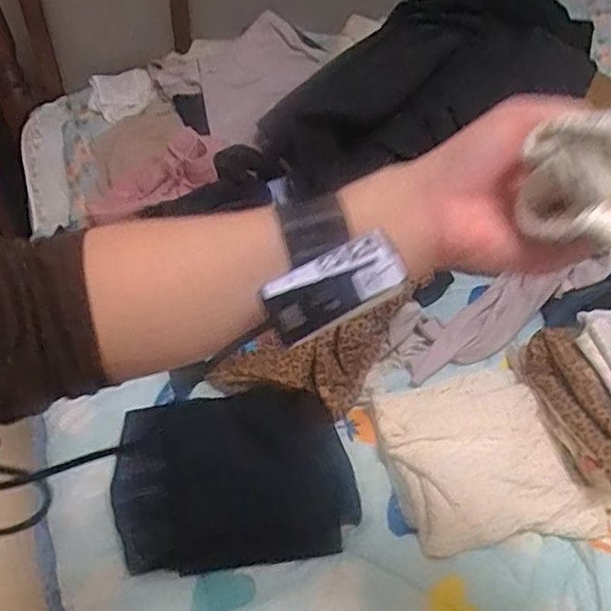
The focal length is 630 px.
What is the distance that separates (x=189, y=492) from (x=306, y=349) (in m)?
0.26

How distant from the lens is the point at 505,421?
963 millimetres

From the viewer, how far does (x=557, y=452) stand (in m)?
0.94

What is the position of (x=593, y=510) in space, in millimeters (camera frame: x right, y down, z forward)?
(410, 291, 904)

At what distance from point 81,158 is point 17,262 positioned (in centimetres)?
103.6

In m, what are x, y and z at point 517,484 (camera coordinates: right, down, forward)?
(0.300, 0.253, 0.895)

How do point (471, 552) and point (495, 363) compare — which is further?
point (495, 363)

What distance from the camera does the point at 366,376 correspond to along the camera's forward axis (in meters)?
0.99

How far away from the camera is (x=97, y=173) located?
119.0 cm

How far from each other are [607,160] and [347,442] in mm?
737

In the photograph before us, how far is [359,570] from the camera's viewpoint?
850 mm

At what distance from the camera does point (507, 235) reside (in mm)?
324

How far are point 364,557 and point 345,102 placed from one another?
0.75m

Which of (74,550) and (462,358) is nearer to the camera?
(74,550)

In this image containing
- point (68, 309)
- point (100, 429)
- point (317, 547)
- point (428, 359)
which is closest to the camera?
point (68, 309)

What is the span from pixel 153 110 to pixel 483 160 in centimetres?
98.0

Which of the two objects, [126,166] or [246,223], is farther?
[126,166]

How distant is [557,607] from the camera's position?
0.84 m

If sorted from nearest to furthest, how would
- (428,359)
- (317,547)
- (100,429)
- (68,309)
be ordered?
(68,309) → (317,547) → (100,429) → (428,359)

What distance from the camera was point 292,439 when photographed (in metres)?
0.92

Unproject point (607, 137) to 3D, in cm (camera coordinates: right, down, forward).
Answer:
(13.0, -7.3, 27.6)

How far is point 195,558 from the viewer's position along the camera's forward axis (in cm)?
83.0

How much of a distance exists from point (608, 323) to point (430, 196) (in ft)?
2.40
